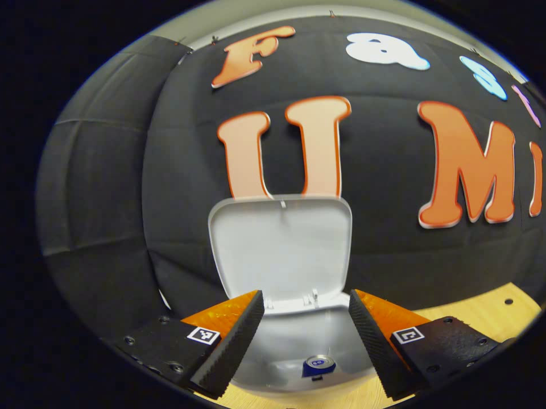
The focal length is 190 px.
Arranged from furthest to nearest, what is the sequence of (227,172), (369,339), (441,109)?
(227,172) → (441,109) → (369,339)

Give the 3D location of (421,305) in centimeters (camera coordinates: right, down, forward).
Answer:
(45.4, 38.0, 34.6)

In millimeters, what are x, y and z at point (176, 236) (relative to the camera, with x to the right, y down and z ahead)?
(-328, 117, 541)

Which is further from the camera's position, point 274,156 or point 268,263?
point 274,156

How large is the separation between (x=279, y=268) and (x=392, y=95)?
1.620 ft

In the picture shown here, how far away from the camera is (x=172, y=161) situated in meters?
0.54

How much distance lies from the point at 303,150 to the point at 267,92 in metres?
0.25

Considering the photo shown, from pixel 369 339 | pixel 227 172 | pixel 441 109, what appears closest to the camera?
pixel 369 339

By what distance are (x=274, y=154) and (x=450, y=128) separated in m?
0.45

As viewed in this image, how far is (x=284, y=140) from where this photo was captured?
0.43 meters

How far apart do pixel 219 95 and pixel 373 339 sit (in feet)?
2.37

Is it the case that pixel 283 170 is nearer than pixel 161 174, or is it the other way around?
pixel 283 170

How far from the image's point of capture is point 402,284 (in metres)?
0.35

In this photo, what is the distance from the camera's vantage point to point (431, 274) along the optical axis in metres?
0.31

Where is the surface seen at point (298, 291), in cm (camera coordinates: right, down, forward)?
(3.9, 17.5, 28.6)

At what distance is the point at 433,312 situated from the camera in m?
0.33

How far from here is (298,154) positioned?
1.364 feet

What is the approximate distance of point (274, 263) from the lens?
28.0 centimetres

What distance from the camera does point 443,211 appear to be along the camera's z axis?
27.1cm

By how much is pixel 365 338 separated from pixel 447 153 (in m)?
0.43

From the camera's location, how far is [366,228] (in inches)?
14.09

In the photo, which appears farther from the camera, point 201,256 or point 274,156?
point 201,256

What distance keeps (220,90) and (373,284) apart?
843 millimetres
